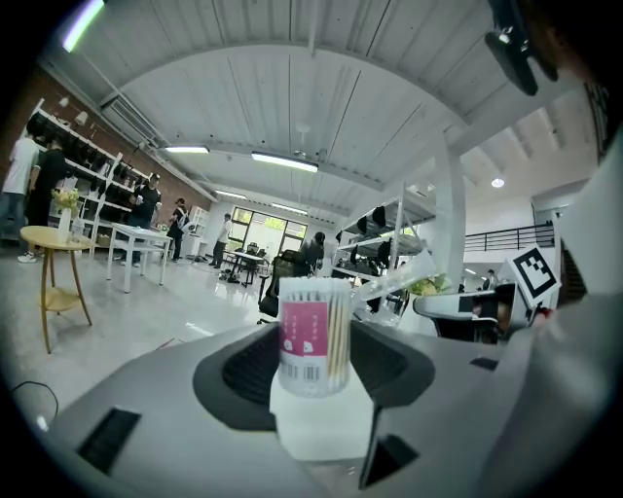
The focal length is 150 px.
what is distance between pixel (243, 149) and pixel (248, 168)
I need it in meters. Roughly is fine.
I get 0.8 m.
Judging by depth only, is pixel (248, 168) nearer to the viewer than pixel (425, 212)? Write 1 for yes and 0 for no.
0
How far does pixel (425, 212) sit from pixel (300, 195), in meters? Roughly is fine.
Roughly 3.5 m.
